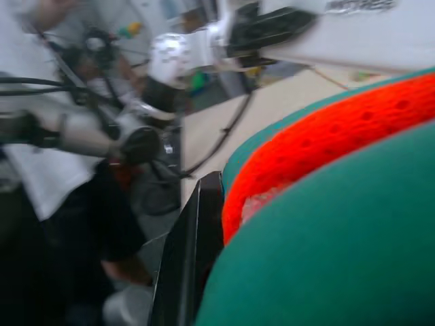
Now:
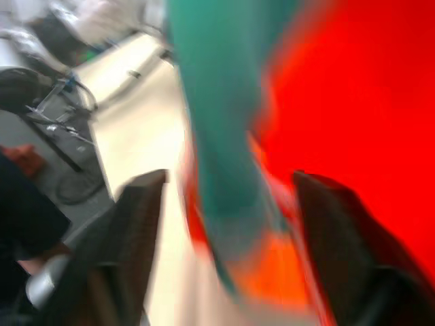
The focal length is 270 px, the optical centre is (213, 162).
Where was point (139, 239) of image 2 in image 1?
on the gripper
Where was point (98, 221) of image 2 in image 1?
on the gripper
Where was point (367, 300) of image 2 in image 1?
on the gripper
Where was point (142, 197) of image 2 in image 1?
on the gripper
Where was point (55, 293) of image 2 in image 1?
on the gripper
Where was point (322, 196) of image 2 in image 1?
on the gripper
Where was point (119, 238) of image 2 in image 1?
on the gripper
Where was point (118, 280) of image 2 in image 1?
on the gripper
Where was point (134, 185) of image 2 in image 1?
on the gripper
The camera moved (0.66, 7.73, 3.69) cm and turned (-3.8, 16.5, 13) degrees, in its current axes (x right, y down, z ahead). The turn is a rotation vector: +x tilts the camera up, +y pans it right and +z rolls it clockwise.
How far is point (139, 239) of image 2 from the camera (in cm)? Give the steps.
Same point in image 1: it moves with the camera, so can't triangulate
Depth by eye ≈ 6.7 cm
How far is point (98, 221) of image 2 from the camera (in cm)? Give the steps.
Same point in image 1: it moves with the camera, so can't triangulate
Depth by eye ≈ 6.9 cm
